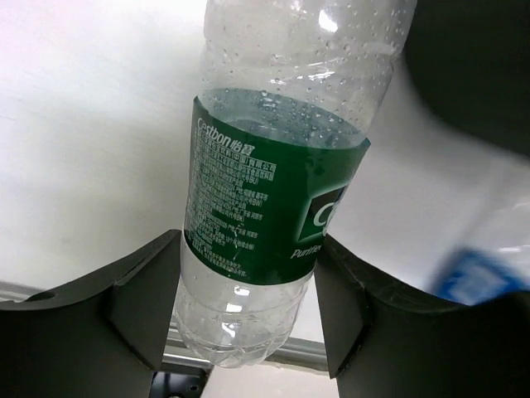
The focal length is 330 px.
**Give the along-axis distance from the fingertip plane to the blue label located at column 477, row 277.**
~0.039 m

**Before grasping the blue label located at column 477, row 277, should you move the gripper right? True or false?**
true

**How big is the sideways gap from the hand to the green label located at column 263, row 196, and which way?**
0.007 m to the right

